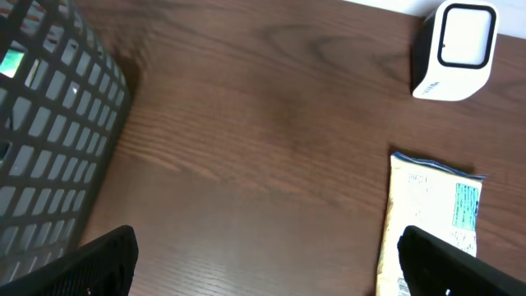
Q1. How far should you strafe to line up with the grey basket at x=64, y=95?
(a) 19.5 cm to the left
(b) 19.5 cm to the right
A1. a

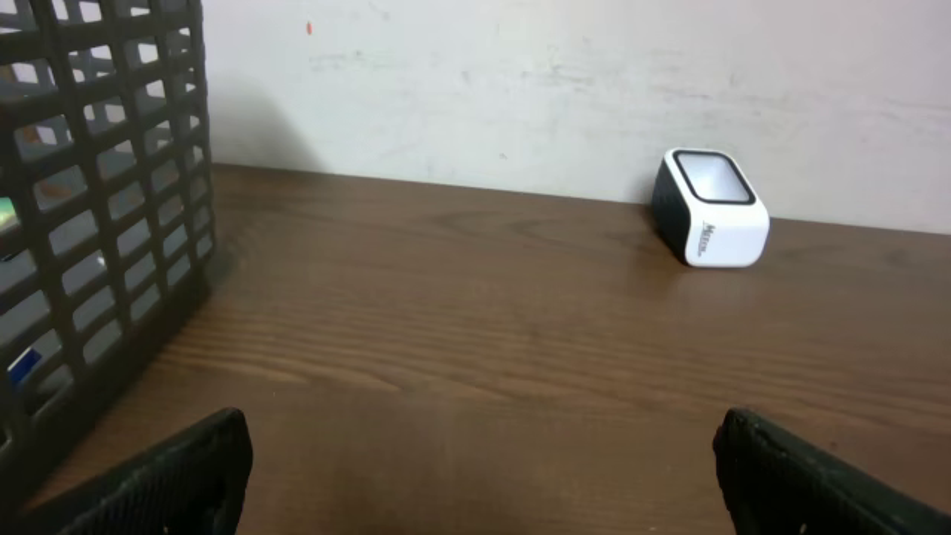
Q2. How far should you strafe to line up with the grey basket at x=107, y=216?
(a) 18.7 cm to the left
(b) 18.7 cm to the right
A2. a

